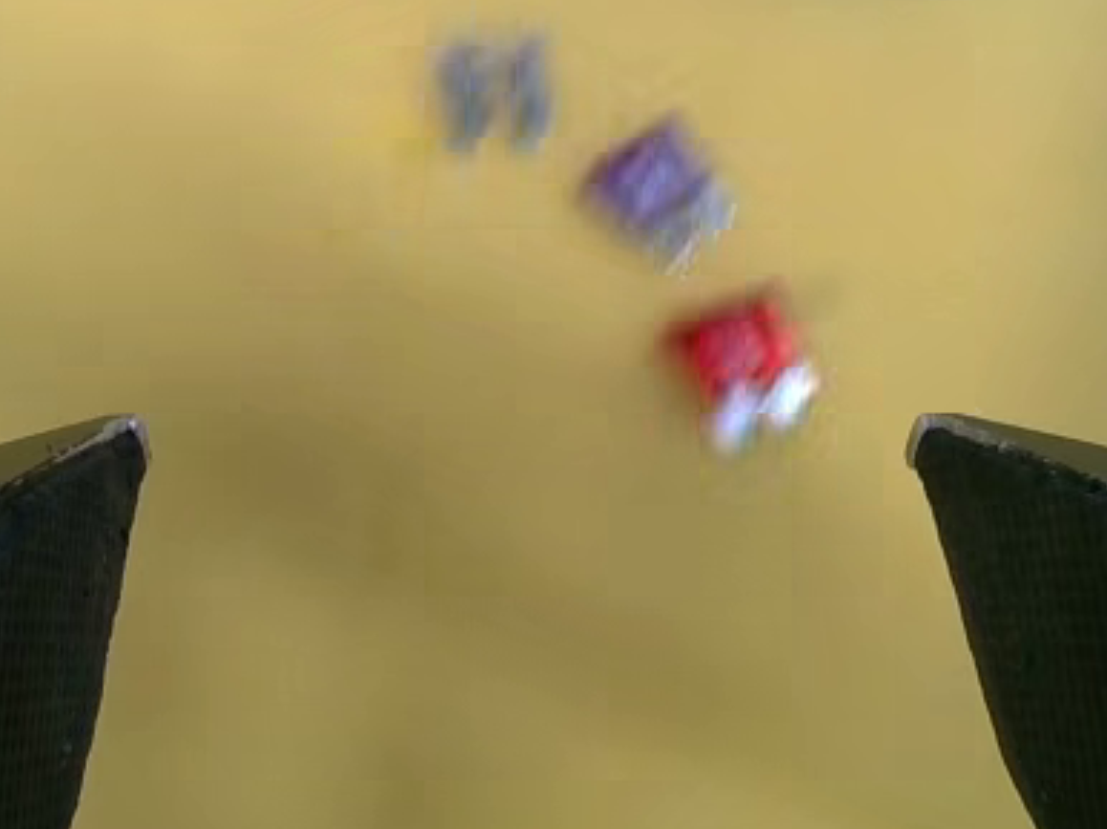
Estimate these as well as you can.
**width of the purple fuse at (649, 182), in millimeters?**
I'd say 19 millimeters.

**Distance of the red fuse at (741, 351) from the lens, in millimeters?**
Close to 160 millimeters.

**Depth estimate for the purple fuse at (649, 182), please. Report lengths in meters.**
0.17 meters from the camera.

